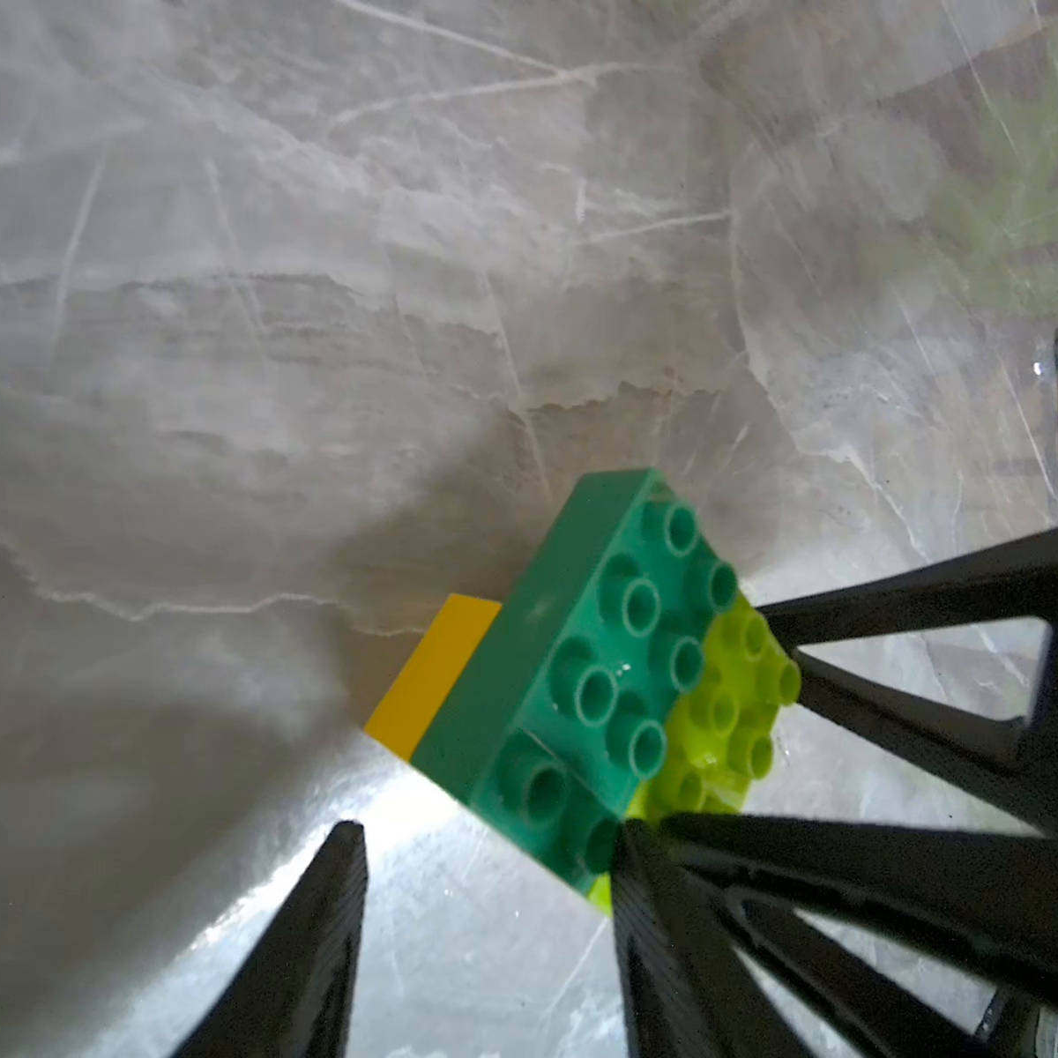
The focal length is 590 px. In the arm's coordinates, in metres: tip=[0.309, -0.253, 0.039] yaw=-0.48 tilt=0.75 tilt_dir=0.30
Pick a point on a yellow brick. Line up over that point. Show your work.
Yellow brick: pixel (432, 676)
Where the gripper would land: (397, 789)
Gap right in the picture ~ 0.002 m
Gap up in the picture ~ 0.024 m
Picture right, in the arm's axes = (cos(yaw), sin(yaw)) = (cos(-0.48), sin(-0.48)) = (0.887, -0.462)
Picture up, in the arm's axes = (-sin(yaw), cos(yaw)) = (0.462, 0.887)
Move = gap right * picture right + gap up * picture up = 0.002 * (0.887, -0.462) + 0.024 * (0.462, 0.887) = (0.013, 0.020) m
Goal = tip + move = (0.309, -0.253) + (0.013, 0.020) = (0.322, -0.233) m
Distance to move = sqrt(0.013**2 + 0.020**2) = 0.024 m
Already lined up (within 0.02 m)? 0.024 >= 0.02, so no
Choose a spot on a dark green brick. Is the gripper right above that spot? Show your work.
Dark green brick: pixel (595, 676)
Where the gripper would land: (397, 789)
Gap right in the picture ~ 0.017 m
Gap up in the picture ~ 0.027 m
Picture right, in the arm's axes = (cos(yaw), sin(yaw)) = (cos(-0.48), sin(-0.48)) = (0.887, -0.462)
Picture up, in the arm's axes = (-sin(yaw), cos(yaw)) = (0.462, 0.887)
Move = gap right * picture right + gap up * picture up = 0.017 * (0.887, -0.462) + 0.027 * (0.462, 0.887) = (0.028, 0.016) m
Goal = tip + move = (0.309, -0.253) + (0.028, 0.016) = (0.337, -0.237) m
Distance to move = sqrt(0.028**2 + 0.016**2) = 0.032 m
Lined up (within 0.02 m)? 0.032 >= 0.02, so no
